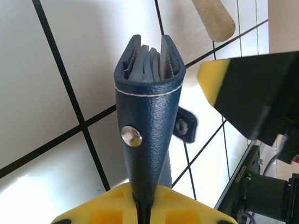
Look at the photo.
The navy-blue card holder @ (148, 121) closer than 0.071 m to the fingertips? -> Yes.
